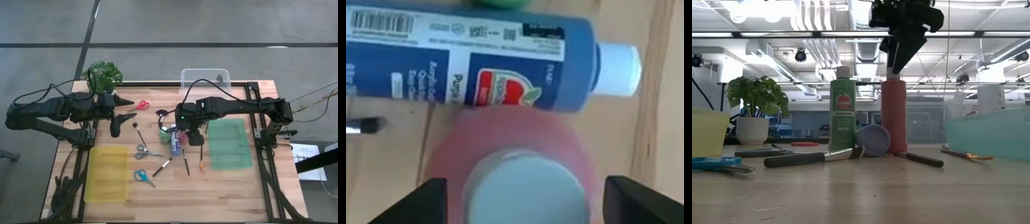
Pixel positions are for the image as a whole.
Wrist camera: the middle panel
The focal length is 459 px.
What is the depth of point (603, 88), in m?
0.23
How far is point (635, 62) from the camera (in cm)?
23.2
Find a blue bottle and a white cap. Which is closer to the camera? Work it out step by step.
Blue bottle: at (460, 55), depth ~ 20.5 cm
White cap: at (526, 212), depth ~ 9.9 cm
Compare the depths: 9.9 < 20.5
Closer to the camera: white cap
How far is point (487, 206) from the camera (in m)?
0.10
